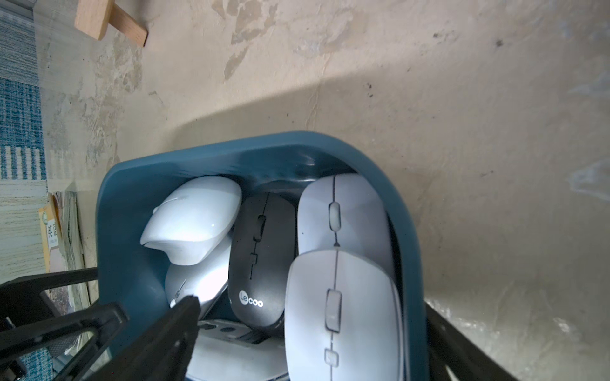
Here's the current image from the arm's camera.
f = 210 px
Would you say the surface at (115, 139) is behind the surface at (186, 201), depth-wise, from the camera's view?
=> Yep.
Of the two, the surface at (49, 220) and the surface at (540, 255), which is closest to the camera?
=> The surface at (540, 255).
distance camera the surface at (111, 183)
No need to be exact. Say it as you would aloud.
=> Seventeen centimetres.
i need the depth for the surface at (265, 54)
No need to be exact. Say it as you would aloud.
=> Eighteen centimetres.
